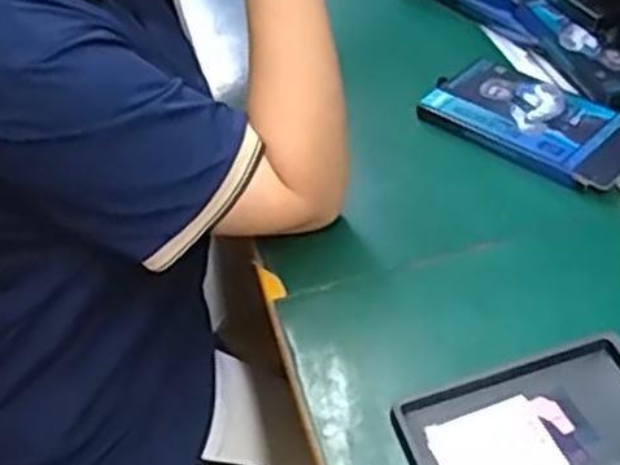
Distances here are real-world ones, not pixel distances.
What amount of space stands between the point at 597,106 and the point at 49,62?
46.0 centimetres

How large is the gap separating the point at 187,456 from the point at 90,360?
0.148 metres

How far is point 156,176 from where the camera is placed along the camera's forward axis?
59.7cm

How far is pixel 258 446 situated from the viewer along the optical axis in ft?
2.820

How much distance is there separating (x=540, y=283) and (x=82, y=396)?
0.410 m

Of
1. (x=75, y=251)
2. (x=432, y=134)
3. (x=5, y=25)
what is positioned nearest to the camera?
(x=5, y=25)

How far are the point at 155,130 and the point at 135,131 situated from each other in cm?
1.3

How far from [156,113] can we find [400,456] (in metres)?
0.274

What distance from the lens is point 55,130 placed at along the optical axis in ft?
1.817

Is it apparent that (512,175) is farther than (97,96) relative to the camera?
Yes

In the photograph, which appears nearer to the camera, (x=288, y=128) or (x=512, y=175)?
(x=288, y=128)

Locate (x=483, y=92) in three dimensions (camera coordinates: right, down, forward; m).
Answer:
(0.156, -0.126, 0.775)

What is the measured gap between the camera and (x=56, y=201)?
617 millimetres

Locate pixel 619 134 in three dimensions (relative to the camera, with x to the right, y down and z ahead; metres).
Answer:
(0.257, -0.082, 0.714)

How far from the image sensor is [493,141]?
2.396 ft

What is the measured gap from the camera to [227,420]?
860 mm

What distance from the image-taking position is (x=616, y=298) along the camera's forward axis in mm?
605

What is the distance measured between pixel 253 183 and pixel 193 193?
43mm

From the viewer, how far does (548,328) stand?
1.946 feet

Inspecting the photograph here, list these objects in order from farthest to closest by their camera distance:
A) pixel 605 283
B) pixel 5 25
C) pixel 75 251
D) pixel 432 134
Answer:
pixel 432 134
pixel 75 251
pixel 605 283
pixel 5 25

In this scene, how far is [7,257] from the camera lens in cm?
70.8

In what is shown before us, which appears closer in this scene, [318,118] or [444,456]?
[444,456]

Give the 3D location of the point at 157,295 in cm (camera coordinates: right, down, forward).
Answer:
(-13.6, 5.6, 76.8)
